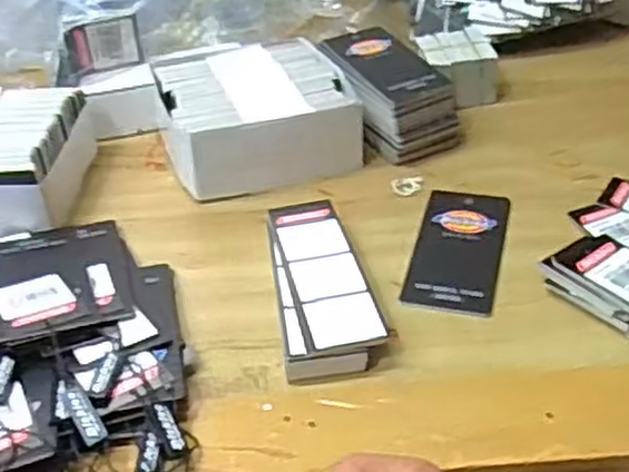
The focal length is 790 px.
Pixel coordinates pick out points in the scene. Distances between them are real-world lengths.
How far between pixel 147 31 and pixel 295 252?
0.257 m

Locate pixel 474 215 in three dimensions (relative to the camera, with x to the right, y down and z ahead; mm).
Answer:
(97, -13, 476)

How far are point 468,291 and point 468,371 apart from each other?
0.054m

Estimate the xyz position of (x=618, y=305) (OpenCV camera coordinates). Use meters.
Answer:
(0.150, 0.034, 0.383)

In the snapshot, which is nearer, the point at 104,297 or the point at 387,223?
the point at 104,297

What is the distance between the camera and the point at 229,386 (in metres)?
0.382

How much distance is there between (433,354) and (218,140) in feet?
0.626

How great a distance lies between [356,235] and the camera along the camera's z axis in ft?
1.533

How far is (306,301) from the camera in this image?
15.63 inches

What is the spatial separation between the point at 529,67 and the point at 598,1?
80 mm

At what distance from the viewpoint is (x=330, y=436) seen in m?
0.354

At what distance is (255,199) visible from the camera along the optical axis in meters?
0.513

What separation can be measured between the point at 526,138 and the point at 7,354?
0.362m

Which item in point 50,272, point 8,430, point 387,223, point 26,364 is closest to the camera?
point 8,430

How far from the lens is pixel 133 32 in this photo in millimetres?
580

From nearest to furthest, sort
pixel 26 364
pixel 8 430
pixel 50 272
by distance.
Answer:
pixel 8 430 < pixel 26 364 < pixel 50 272

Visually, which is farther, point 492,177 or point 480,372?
point 492,177

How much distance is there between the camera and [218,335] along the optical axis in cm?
41.1

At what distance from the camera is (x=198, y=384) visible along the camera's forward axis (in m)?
0.383

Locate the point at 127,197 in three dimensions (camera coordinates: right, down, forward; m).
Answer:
(-0.121, -0.025, 0.515)

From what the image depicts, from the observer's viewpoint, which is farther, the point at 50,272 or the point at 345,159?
the point at 345,159

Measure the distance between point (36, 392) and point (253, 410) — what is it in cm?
9.9

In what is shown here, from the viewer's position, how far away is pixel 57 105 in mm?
519
